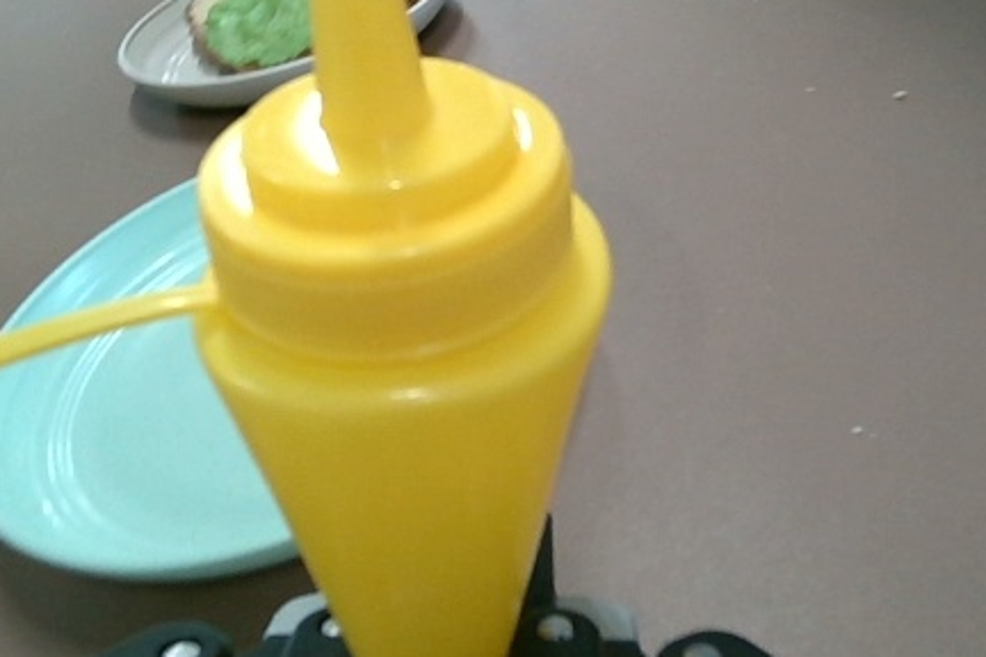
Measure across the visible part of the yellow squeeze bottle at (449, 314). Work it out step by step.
Physical span: about 3.7 cm
Edge pixels: (210, 255), (591, 350)
Span in the image = sqrt((591 - 210)^2 + (350 - 255)^2) = 393 px
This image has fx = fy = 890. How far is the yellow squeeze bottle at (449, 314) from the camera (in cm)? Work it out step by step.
Distance from the camera = focal length * physical span / span in the image = 890 * 3.7 / 393 = 8.4 cm
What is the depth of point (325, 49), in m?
0.078
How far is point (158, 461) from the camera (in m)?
0.266
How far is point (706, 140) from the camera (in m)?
0.357
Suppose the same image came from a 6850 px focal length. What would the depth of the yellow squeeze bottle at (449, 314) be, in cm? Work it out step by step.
Distance from the camera = focal length * physical span / span in the image = 6850 * 3.7 / 393 = 64.5 cm
